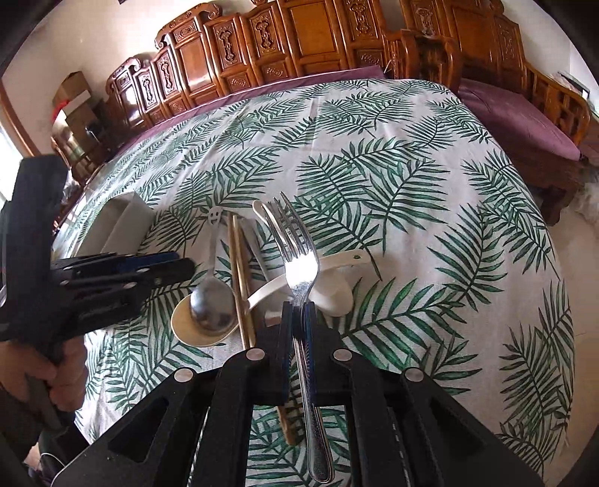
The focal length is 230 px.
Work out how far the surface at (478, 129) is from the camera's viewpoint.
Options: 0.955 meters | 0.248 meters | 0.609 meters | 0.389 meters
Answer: 0.248 meters
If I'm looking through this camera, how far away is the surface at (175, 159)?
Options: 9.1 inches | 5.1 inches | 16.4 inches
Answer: 16.4 inches
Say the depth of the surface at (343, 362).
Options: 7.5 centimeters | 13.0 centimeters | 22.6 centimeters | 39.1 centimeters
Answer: 7.5 centimeters
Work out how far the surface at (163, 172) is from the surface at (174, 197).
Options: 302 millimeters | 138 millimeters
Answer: 138 millimeters
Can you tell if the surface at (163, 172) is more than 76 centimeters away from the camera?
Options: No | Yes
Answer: No
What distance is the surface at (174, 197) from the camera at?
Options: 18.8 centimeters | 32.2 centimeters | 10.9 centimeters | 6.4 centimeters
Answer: 32.2 centimeters
